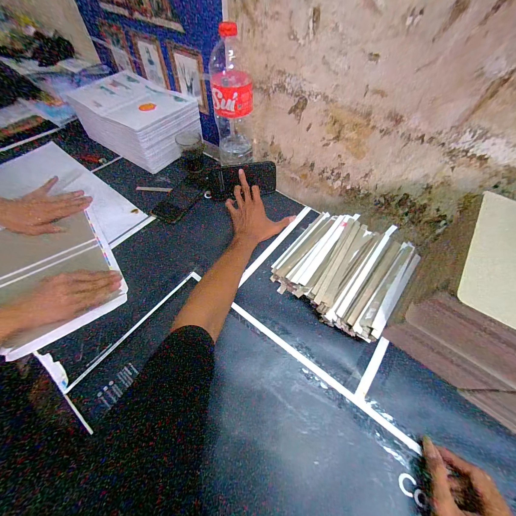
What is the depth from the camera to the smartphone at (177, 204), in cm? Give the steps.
Opposite edges: (160, 220), (194, 187)
True span parallel to the image plane ≈ 12.3 cm
Span in pixels = √((194 − 160)² + (220 − 187)²) = 47 px
Focal length ≈ 230 px
Distance from the camera = focal length × true span / span in pixels = 230 × 12.3 / 47 = 60.2 cm
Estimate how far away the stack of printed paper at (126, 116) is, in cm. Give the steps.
Opposite edges: (68, 92), (180, 156)
True span parallel to the image plane ≈ 38.5 cm
Span in pixels = √((180 − 68)² + (156 − 92)²) = 129 px
Distance from the camera = focal length × true span / span in pixels = 230 × 38.5 / 129 = 68.6 cm
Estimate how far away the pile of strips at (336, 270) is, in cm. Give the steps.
Opposite edges: (275, 261), (388, 320)
True span parallel to the image plane ≈ 26.1 cm
Span in pixels = √((388 − 275)² + (320 − 261)²) = 127 px
Distance from the camera = focal length × true span / span in pixels = 230 × 26.1 / 127 = 47.3 cm
